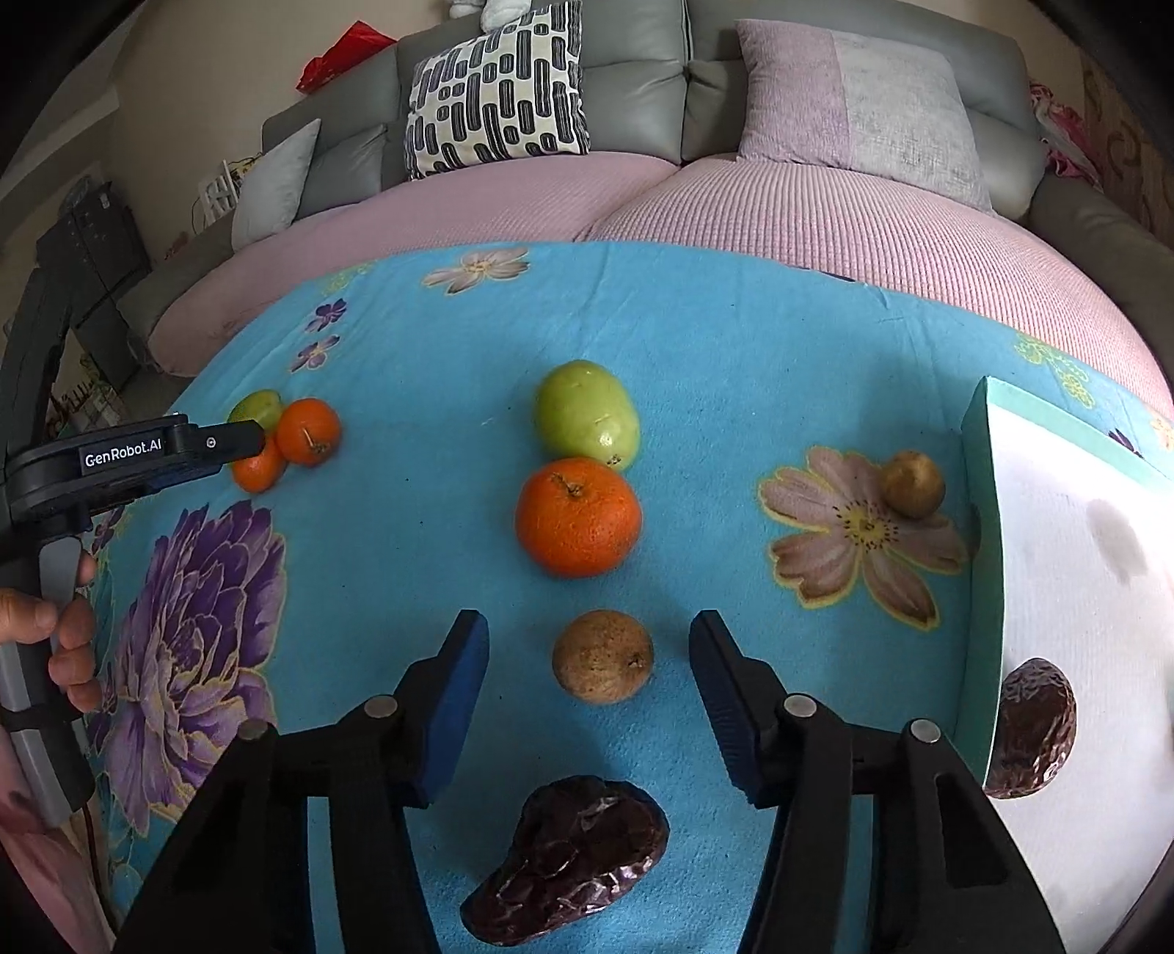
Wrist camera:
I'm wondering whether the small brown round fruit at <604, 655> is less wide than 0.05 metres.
Yes
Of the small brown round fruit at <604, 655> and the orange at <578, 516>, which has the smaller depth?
The small brown round fruit
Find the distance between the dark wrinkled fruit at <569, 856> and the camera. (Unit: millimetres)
~69 millimetres
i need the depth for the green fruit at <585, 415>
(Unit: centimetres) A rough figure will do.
~15 centimetres
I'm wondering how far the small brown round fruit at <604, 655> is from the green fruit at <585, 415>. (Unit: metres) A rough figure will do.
~0.08 metres
